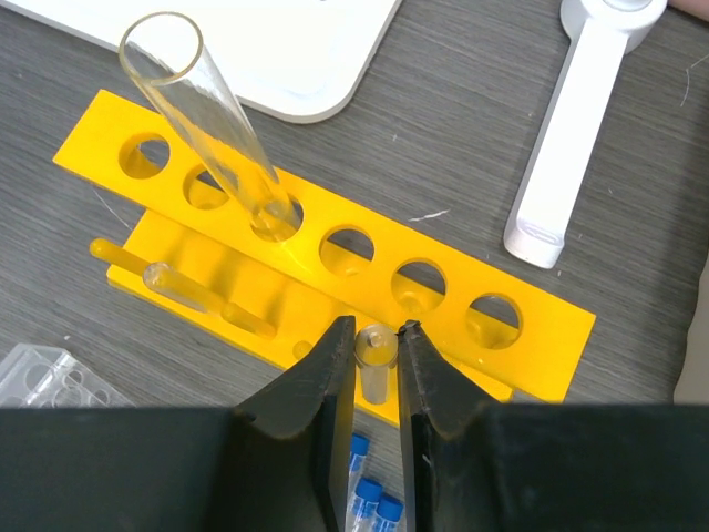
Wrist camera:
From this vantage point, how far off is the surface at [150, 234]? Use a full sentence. The surface at [150, 234] has a depth from the camera of 27.8 centimeters.
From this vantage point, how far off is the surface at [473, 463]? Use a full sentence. The surface at [473, 463] has a depth from the camera of 4.0 centimeters.
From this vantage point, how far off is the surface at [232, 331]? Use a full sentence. The surface at [232, 331] has a depth from the camera of 26.4 centimeters.
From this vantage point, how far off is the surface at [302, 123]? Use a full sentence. The surface at [302, 123] has a depth from the camera of 30.7 centimeters.
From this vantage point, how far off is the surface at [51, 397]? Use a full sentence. The surface at [51, 397] has a depth from the camera of 26.9 centimeters.
